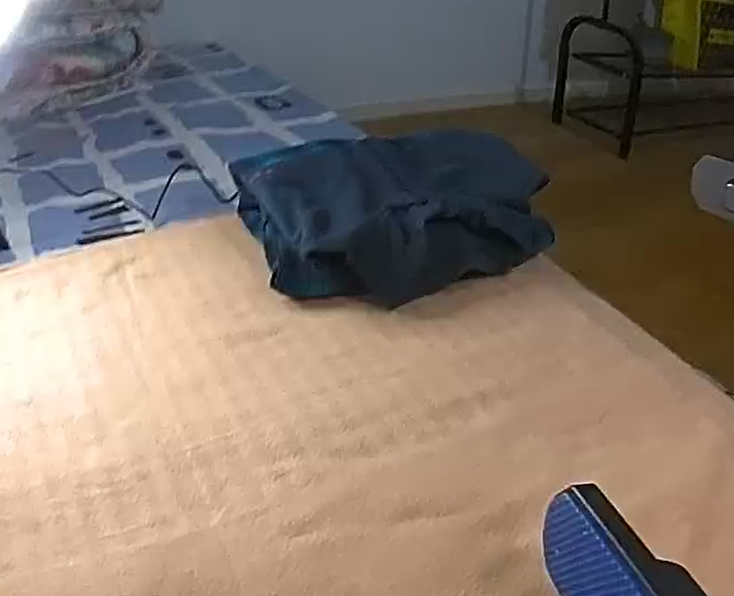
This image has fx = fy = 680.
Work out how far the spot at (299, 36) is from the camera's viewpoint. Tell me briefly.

It's about 72.6 inches away.

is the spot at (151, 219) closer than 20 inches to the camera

No.

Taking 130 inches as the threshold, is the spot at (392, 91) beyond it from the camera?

No.

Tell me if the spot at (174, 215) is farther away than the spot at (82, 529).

Yes.

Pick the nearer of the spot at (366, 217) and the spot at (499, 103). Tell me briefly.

Should be the spot at (366, 217).

